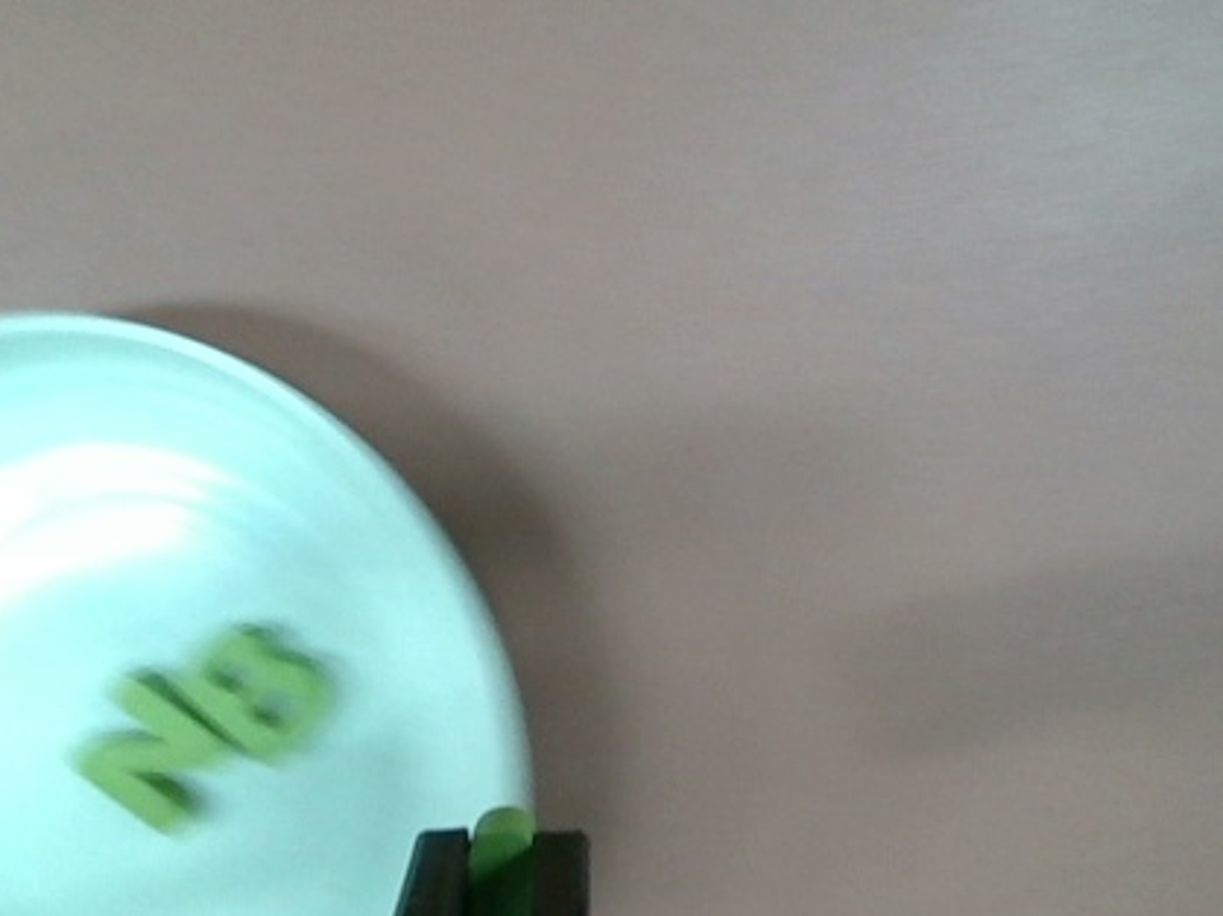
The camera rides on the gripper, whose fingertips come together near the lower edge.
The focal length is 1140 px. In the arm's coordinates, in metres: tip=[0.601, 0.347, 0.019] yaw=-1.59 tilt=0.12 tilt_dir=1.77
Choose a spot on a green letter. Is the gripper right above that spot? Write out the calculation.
Green letter: at (498, 844)
Where the gripper would land: (534, 798)
Error right in the picture: about 0.002 m
Error up in the picture: about 0.013 m (measured parallel to the ground, though from here the point appears below the landing spot)
Picture right, in the arm's axes = (cos(yaw), sin(yaw)) = (cos(-1.59), sin(-1.59)) = (-0.019, -1.000)
Picture up, in the arm's axes = (-sin(yaw), cos(yaw)) = (1.000, -0.019)
Move = error right * picture right + error up * picture up = 0.002 * (-0.019, -1.000) + 0.013 * (1.000, -0.019) = (0.013, -0.002) m
New position = tip + move = (0.601, 0.347) + (0.013, -0.002) = (0.614, 0.345) m
Length of the move = sqrt(0.013^2 + (-0.002)^2) = 0.013 m
Lined up (within 0.02 m)? 0.013 < 0.02, so yes
